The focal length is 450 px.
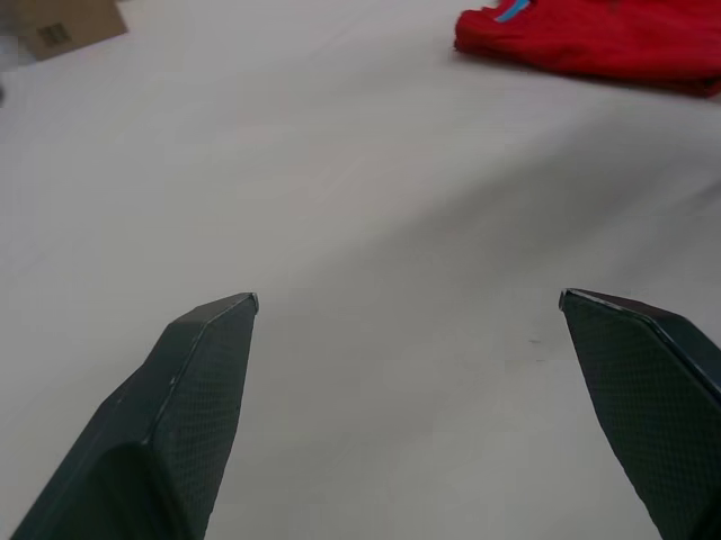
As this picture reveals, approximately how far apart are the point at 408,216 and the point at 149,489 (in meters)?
0.23

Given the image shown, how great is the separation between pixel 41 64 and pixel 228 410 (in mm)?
595

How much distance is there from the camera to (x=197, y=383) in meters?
0.07

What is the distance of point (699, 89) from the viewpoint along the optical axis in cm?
33.5

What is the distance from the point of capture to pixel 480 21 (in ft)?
1.34

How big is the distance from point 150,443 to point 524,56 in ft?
1.41

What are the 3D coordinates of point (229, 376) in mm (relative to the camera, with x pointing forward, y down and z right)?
(81, 20, -23)

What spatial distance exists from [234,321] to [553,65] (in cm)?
39.6

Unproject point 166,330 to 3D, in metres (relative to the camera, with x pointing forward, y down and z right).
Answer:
(0.073, 0.010, -0.031)

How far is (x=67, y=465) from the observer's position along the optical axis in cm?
5.3

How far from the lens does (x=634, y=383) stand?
74mm

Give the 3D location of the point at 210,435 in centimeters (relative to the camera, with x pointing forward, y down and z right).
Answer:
(7.1, 2.7, -2.3)

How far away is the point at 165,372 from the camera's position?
0.207 ft

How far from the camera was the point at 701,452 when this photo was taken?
0.06m

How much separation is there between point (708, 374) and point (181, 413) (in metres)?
0.07

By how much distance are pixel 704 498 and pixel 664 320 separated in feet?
0.09

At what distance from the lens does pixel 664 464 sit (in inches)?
2.64

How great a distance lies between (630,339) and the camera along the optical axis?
7.5 cm
